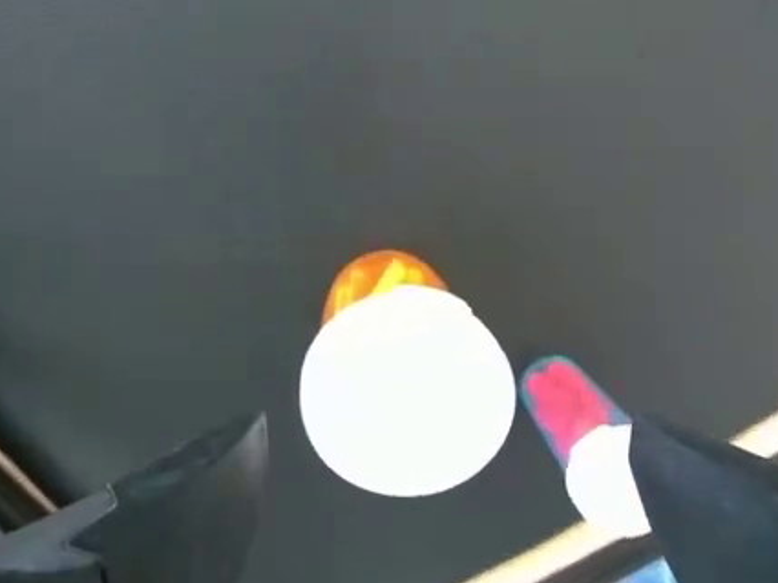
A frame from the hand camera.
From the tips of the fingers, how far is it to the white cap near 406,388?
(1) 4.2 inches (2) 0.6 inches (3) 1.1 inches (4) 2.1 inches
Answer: (3)
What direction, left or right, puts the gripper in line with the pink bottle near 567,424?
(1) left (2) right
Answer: (2)
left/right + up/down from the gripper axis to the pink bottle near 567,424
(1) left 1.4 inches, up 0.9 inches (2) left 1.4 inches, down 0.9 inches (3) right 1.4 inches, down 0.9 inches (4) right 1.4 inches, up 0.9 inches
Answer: (3)
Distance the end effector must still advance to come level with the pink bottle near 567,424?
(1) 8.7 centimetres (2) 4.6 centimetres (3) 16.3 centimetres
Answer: (2)
